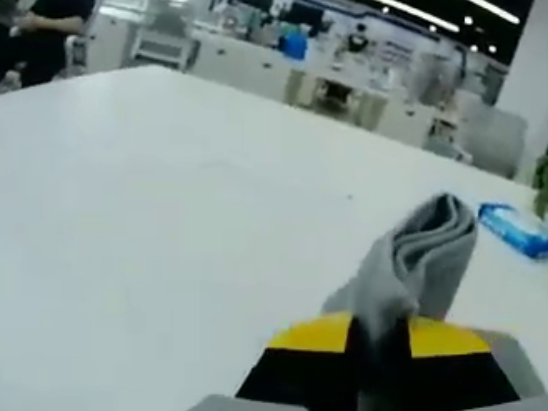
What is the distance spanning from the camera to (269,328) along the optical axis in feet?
0.895

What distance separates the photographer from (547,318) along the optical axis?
337 millimetres

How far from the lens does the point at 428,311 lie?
4.65 inches

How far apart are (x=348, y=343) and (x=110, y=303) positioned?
218 mm

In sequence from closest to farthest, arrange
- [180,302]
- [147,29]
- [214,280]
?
[180,302], [214,280], [147,29]

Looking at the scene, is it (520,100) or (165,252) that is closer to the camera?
(165,252)

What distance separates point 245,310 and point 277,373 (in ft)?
0.680

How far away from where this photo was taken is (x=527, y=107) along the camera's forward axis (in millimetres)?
2830

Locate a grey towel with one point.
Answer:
(423, 245)

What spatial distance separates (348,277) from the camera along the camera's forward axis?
0.360 m

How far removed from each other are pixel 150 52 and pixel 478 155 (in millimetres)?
2544

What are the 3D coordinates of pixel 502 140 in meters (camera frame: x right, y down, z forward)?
(1.561, -0.438, 2.042)

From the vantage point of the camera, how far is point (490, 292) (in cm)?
38.0

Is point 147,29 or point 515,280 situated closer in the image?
point 515,280

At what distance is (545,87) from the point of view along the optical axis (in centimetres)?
257.4

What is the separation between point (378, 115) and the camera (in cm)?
270.6

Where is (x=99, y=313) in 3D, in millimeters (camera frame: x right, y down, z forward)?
(-137, 82, 236)

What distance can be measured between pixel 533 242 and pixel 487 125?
1956 millimetres
